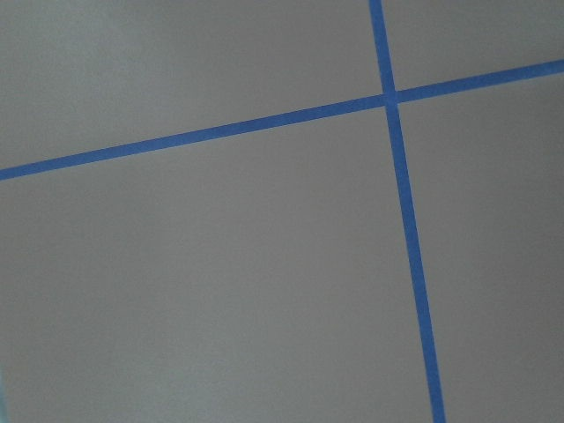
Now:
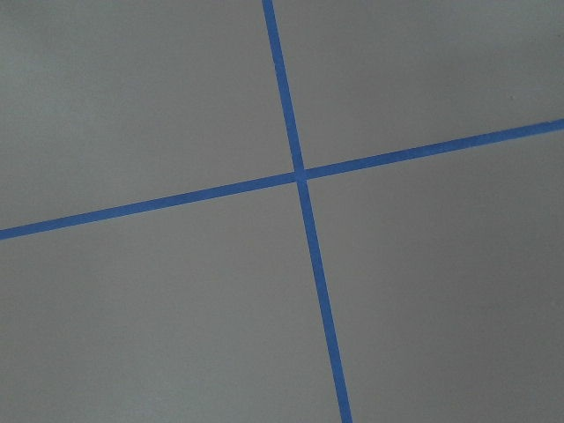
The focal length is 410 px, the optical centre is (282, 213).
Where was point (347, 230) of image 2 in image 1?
[444, 163]
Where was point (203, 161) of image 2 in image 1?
[275, 82]
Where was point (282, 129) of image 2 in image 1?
[370, 44]
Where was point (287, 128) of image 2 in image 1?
[376, 42]
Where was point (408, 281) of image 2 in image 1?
[516, 225]
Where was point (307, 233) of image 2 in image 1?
[395, 167]
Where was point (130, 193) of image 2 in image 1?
[192, 119]
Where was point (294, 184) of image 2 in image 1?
[383, 109]
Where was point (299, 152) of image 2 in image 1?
[389, 70]
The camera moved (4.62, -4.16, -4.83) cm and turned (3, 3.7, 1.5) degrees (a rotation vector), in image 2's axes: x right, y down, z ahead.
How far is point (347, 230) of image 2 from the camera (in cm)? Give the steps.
Same point in image 1: (444, 163)
Lens distortion: small
Corrected for the turn = (444, 163) rotated by (-3, -3.7, -1.5) degrees = (412, 182)
Shift in x = 412 - 347 = 65 px
Pixels from centre = 412 - 282 = 130 px
Depth = (focal length * move right - pixels from centre * move ahead) / shift = (410 * 4.62 - 130 * (-4.83)) / 65 = (1894.2 - (-627.9)) / 65 = 2522.1 / 65 = 38.8 cm
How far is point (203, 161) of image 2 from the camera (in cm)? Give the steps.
Same point in image 1: (275, 82)
Lens distortion: small
Corrected for the turn = (275, 82) rotated by (-3, -3.7, -1.5) degrees = (246, 105)
Shift in y = 105 - 161 = -56 px
Pixels from centre = 105 - 213 = -108 px
Depth = (focal length * move down - pixels from centre * move ahead) / shift = (410 * (-4.16) - (-108) * (-4.83)) / (-56) = (-1705.6 - 521.64) / (-56) = -2227.24 / (-56) = 39.8 cm
